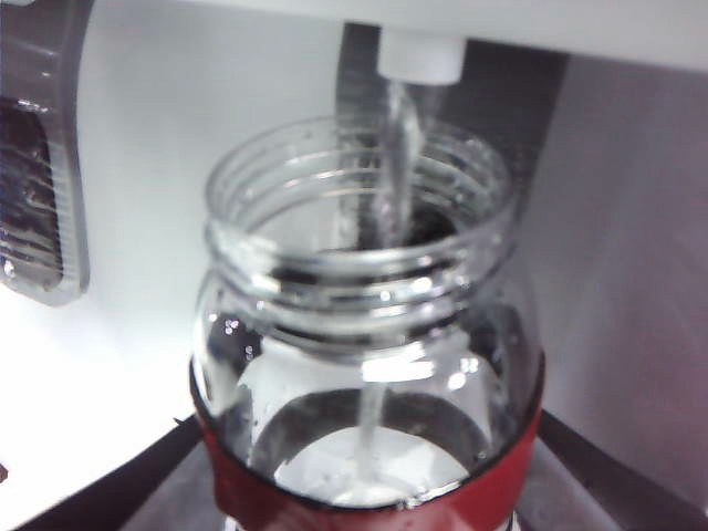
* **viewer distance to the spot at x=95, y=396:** 24 cm
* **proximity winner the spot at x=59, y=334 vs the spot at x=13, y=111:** the spot at x=13, y=111
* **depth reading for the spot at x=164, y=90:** 13 cm
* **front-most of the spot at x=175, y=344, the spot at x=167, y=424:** the spot at x=175, y=344
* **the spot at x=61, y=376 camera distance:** 23 cm
